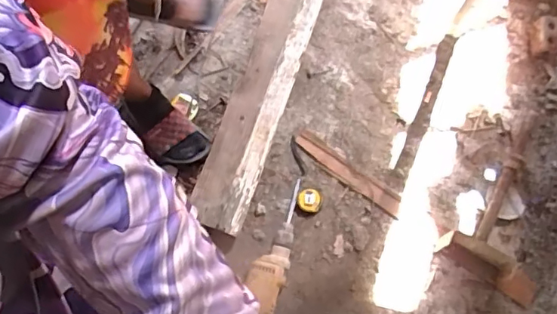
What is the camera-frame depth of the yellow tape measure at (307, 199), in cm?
128.9
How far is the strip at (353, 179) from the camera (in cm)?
132.9
